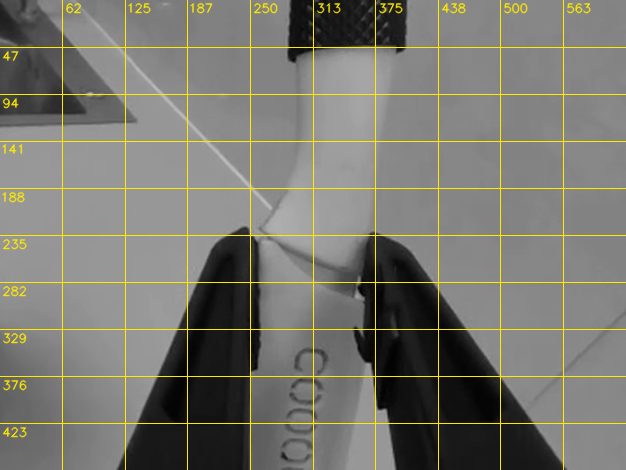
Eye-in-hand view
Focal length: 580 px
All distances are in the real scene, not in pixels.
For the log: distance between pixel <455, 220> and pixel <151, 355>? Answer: I get 29.9 cm.
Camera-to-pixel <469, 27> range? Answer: 49.9 cm or so.
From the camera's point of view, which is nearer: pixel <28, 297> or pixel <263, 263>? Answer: Pixel <263, 263> sits closer.
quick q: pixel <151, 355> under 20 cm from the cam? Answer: no
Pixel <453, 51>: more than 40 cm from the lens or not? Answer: yes
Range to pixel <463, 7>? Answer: That's 49.8 cm.
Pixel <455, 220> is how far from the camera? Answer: Close to 54.3 cm.
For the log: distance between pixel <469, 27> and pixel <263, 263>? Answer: Just about 44.5 cm.
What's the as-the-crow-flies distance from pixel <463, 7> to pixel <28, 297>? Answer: Looks like 44.4 cm.
